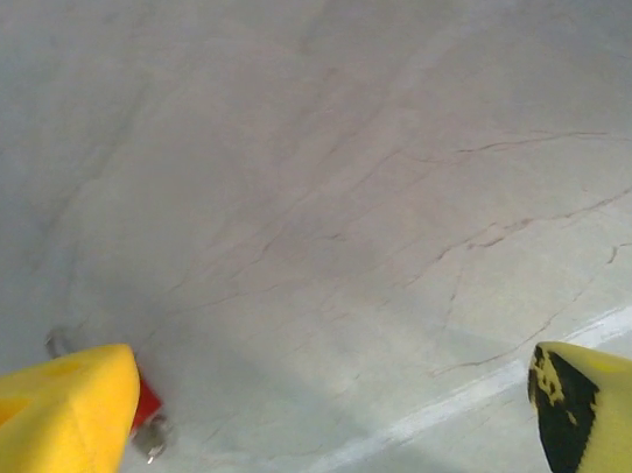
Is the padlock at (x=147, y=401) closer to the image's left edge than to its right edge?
yes
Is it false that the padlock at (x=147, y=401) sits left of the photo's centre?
no
